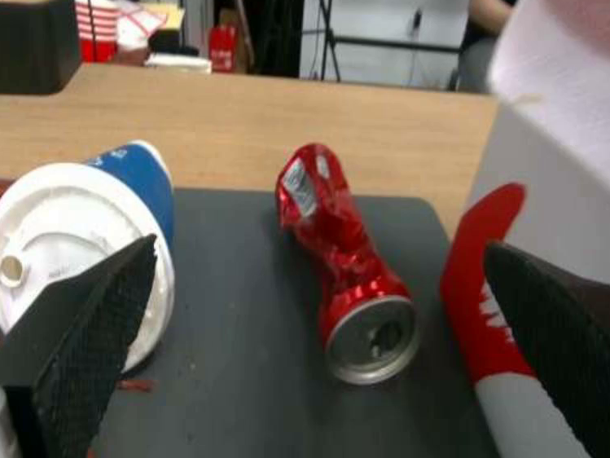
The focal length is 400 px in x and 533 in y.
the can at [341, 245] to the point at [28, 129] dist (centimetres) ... 35.5
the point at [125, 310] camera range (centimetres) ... 9.9
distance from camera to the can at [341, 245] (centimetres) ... 24.0
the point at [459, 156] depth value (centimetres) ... 45.4
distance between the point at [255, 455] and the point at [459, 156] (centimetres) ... 35.6
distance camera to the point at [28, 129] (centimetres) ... 39.3
